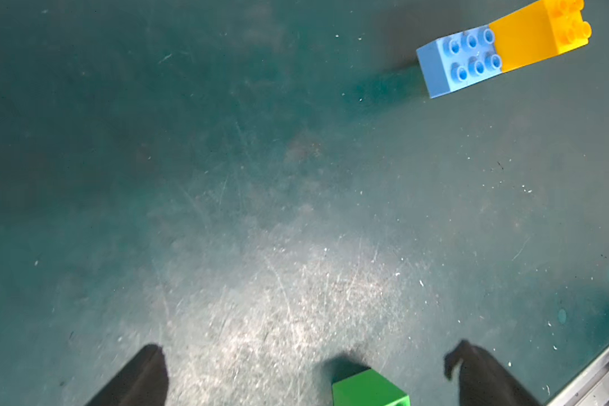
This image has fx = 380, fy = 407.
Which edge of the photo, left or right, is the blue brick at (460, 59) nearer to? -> Right.
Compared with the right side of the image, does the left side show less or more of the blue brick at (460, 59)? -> Less.
